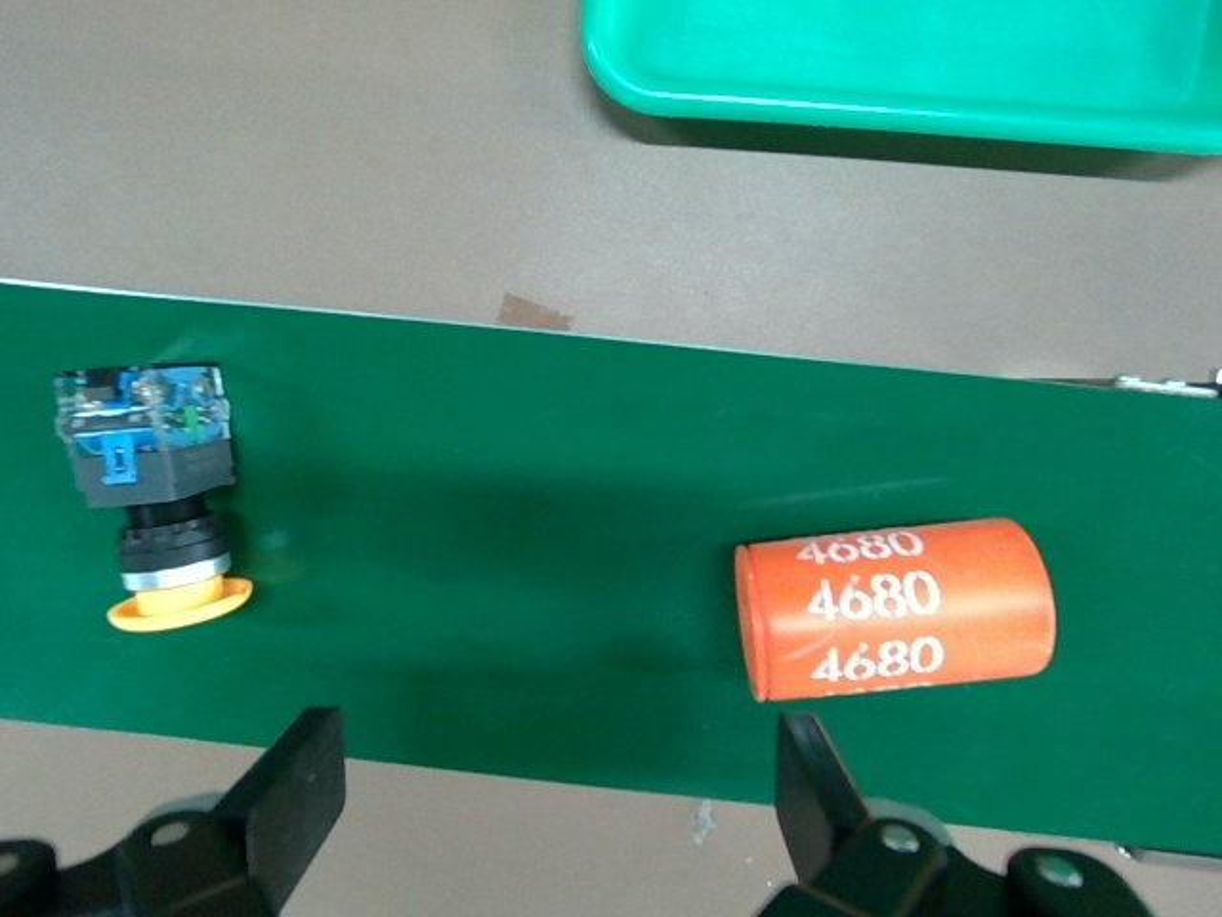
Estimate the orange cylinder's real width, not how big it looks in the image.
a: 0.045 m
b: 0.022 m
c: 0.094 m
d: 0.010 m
a

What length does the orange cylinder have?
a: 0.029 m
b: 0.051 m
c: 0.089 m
c

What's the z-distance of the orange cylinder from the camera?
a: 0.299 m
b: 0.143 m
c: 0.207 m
c

